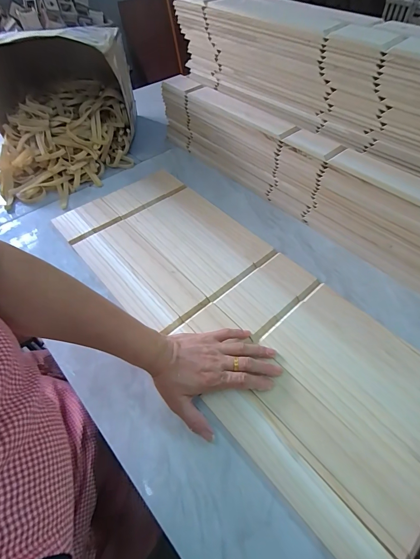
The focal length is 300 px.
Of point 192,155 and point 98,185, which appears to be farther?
point 192,155

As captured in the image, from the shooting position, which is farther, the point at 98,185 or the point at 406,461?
the point at 98,185

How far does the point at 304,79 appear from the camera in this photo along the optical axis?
527 millimetres

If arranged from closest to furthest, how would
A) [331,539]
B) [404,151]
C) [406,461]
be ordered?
[331,539] < [406,461] < [404,151]

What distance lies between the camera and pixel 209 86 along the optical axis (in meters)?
0.698

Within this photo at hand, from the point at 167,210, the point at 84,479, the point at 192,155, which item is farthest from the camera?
the point at 192,155

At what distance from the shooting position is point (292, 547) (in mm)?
324

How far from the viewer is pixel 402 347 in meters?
0.432

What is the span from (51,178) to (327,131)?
1.991ft

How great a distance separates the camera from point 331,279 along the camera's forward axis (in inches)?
21.31

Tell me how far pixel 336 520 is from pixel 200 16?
86.8 centimetres

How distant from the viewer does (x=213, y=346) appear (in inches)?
16.69

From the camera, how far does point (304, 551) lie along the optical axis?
32.0 cm

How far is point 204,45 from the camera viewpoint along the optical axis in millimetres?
646

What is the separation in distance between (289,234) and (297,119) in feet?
0.754

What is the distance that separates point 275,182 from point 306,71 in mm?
200

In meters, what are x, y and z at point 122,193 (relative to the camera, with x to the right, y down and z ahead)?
(-0.201, -0.199, 0.690)

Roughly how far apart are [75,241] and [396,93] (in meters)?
0.602

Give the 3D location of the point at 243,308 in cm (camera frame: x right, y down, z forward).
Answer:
(5.5, 4.6, 49.3)

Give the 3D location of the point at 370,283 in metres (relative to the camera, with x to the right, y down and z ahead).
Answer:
(0.286, 0.006, 0.522)

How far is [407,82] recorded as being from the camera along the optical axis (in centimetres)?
41.3

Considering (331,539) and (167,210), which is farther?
(167,210)

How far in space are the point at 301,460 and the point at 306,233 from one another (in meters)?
0.410
